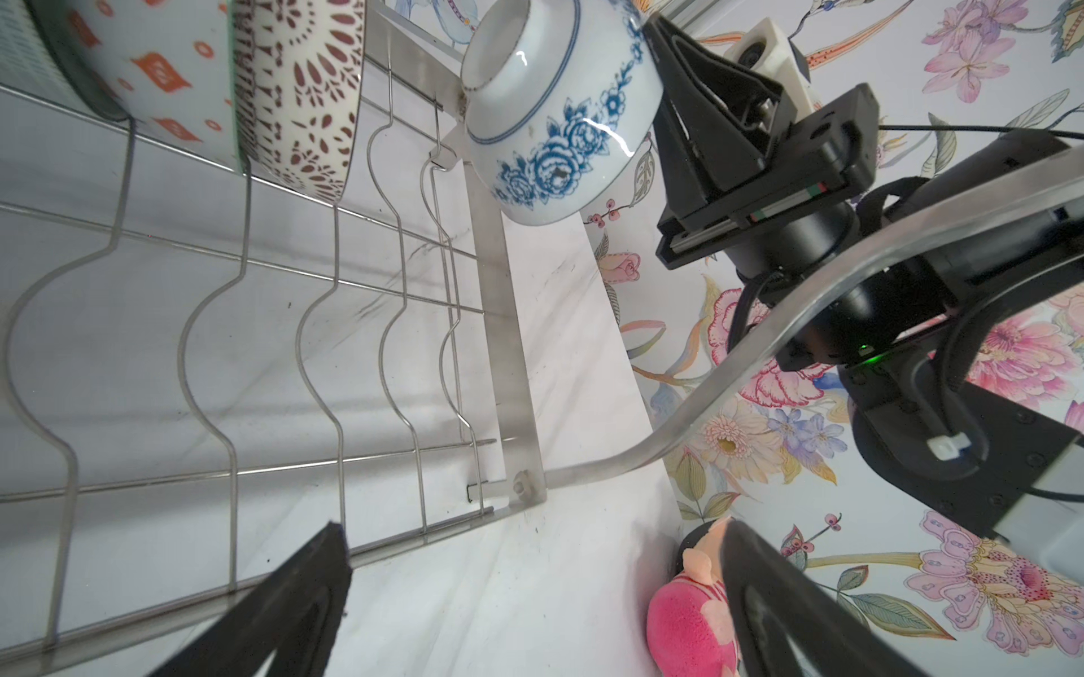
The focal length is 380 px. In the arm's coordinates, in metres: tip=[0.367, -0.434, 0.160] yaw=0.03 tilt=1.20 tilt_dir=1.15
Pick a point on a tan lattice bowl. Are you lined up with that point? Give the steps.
Tan lattice bowl: pixel (300, 106)
Going straight down, the gripper lands at: (295, 560)
Gap right in the picture ≈ -0.074 m
Gap up in the picture ≈ 0.134 m
Picture right, in the arm's axes = (cos(yaw), sin(yaw)) = (cos(0.03), sin(0.03)) = (1.000, 0.030)
Picture up, in the arm's axes = (-sin(yaw), cos(yaw)) = (-0.030, 1.000)
Move = gap right × picture right + gap up × picture up = -0.074 × (1.000, 0.030) + 0.134 × (-0.030, 1.000) = (-0.078, 0.132) m
Goal = tip + move = (0.367, -0.434) + (-0.078, 0.132) = (0.289, -0.302) m
Distance to move = √((-0.078)² + 0.132²) = 0.153 m
Lined up (within 0.02 m)? 0.153 ≥ 0.02, so no
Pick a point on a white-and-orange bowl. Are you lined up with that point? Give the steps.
White-and-orange bowl: pixel (153, 71)
Going straight down, the gripper lands at: (295, 560)
Gap right in the picture ≈ -0.108 m
Gap up in the picture ≈ 0.119 m
Picture right, in the arm's axes = (cos(yaw), sin(yaw)) = (cos(0.03), sin(0.03)) = (1.000, 0.030)
Picture up, in the arm's axes = (-sin(yaw), cos(yaw)) = (-0.030, 1.000)
Move = gap right × picture right + gap up × picture up = -0.108 × (1.000, 0.030) + 0.119 × (-0.030, 1.000) = (-0.112, 0.116) m
Goal = tip + move = (0.367, -0.434) + (-0.112, 0.116) = (0.255, -0.318) m
Distance to move = √((-0.112)² + 0.116²) = 0.161 m
Lined up (within 0.02 m)? 0.161 ≥ 0.02, so no
